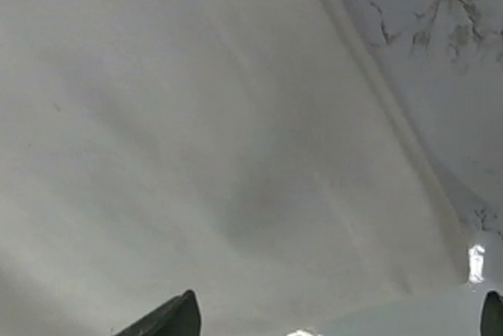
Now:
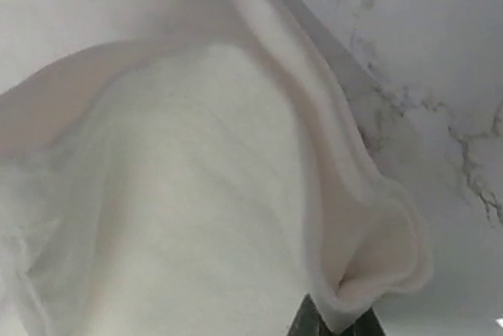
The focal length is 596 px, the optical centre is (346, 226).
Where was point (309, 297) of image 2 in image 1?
moved
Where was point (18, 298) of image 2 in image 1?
out of view
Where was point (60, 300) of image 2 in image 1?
out of view
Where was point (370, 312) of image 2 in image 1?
on the gripper
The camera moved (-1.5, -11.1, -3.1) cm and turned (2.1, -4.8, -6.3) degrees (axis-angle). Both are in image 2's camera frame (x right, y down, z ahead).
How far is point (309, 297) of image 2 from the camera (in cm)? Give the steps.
Same point in image 1: it moved, so can't triangulate
Estimated depth ≈ 14.1 cm
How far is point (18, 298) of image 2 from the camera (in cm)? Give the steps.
Same point in image 1: out of view, so can't triangulate
Estimated depth ≈ 19.2 cm
